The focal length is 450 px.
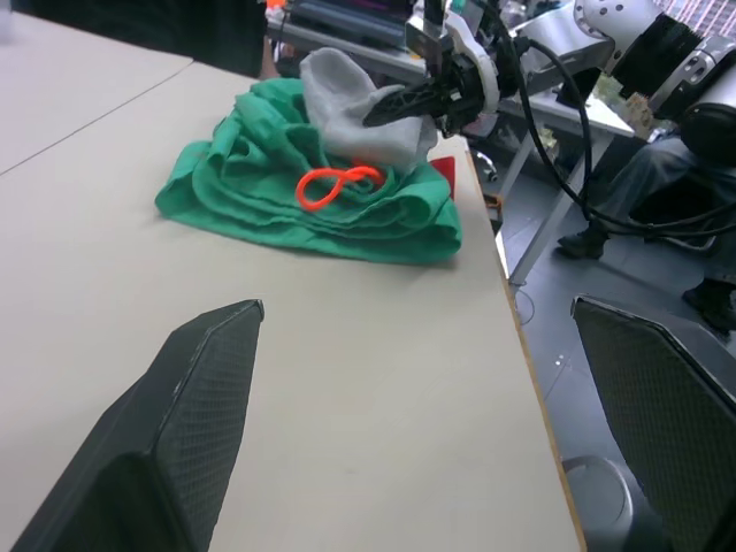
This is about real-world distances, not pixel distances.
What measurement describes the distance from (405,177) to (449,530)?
25.7 centimetres

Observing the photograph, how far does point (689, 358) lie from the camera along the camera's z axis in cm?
6.7

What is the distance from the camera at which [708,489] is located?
0.062 metres

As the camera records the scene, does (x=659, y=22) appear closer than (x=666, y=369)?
No

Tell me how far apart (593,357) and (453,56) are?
0.313 metres

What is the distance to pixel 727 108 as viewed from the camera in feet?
0.995

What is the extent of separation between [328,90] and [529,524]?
34.6cm

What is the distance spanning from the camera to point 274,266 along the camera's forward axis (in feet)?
0.971

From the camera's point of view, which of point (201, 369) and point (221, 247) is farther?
point (221, 247)

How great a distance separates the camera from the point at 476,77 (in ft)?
1.112

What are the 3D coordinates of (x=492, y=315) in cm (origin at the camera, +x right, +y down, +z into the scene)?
(8.7, 2.8, 31.3)

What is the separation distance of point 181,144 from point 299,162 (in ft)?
0.434

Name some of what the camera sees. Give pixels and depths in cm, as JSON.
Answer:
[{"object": "shorts", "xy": [311, 197], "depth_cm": 34.2}]

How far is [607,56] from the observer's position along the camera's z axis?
0.354 m

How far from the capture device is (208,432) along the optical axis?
0.226 feet

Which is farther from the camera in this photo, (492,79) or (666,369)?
(492,79)

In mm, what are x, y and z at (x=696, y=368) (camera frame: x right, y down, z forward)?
(48, 14, 65)

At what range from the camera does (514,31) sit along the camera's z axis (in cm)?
36.6
